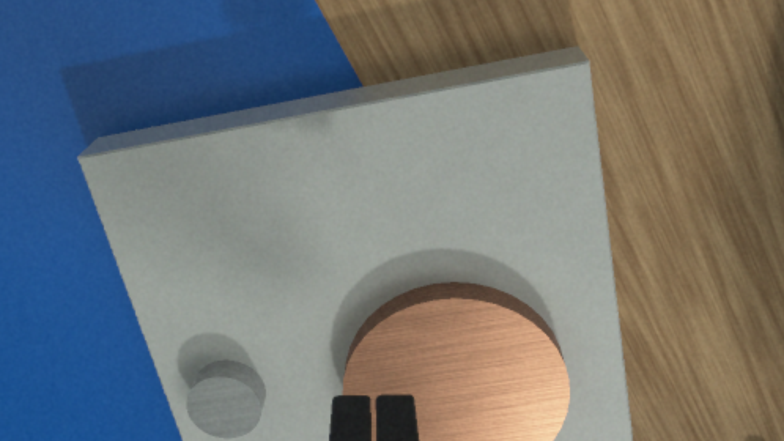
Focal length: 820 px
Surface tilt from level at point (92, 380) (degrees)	0°
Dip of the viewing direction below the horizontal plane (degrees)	64°
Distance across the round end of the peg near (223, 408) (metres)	0.019 m
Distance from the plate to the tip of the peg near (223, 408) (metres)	0.007 m
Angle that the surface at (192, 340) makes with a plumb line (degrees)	90°
